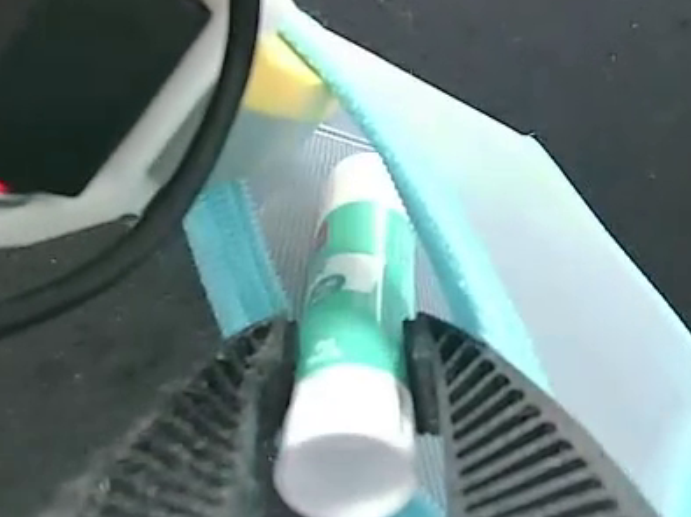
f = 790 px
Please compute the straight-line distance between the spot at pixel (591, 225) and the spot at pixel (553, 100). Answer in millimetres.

72 mm

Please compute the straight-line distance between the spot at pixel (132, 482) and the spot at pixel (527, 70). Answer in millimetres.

308 mm

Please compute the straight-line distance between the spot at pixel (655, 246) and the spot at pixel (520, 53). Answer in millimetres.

114 mm

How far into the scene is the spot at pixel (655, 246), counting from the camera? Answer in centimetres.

31.4 cm

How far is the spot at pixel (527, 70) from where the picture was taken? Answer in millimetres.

360 mm

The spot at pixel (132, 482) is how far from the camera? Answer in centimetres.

9.4 cm

